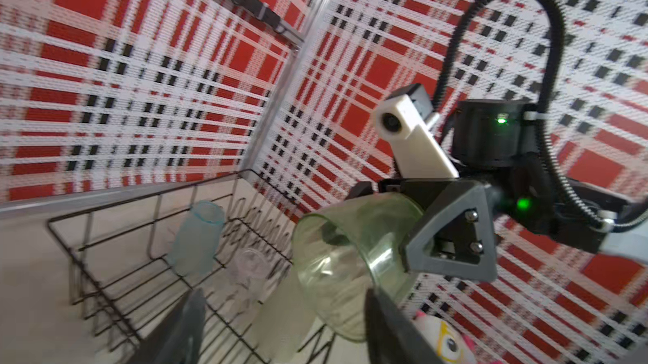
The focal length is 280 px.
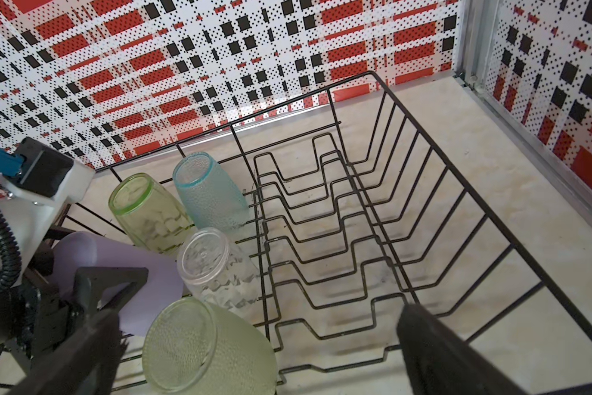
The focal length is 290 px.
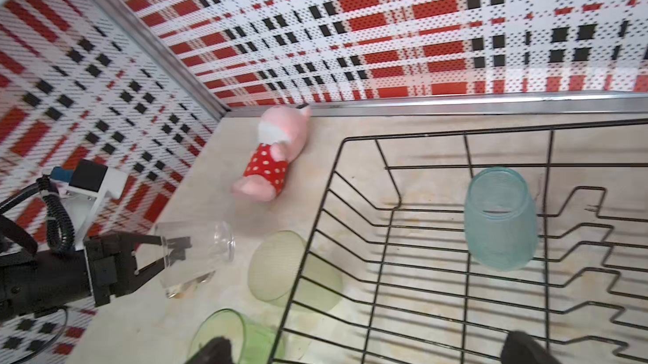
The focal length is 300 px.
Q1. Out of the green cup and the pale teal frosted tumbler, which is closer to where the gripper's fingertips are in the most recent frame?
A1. the pale teal frosted tumbler

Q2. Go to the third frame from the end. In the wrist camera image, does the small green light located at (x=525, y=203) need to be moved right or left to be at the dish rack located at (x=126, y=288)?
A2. left

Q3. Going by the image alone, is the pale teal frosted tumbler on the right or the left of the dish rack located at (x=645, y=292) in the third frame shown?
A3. left

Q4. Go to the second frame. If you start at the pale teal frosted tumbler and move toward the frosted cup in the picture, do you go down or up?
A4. down

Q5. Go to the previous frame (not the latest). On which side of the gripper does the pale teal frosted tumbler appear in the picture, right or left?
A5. left

